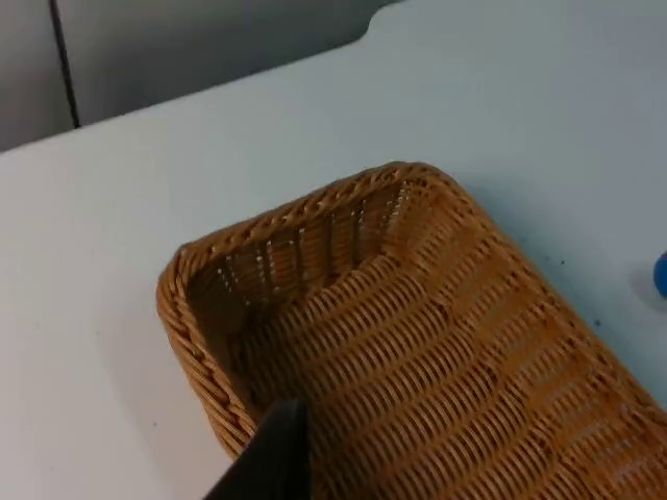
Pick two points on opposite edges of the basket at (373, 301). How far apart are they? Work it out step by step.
Actual size ~ 22.3 cm
Edges: (168, 332), (589, 330)
Apparent size = sqrt((589 - 168)**2 + (332 - 330)**2) = 421 px
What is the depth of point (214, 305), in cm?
35.5
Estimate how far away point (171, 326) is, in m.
0.312
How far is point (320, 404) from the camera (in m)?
0.359
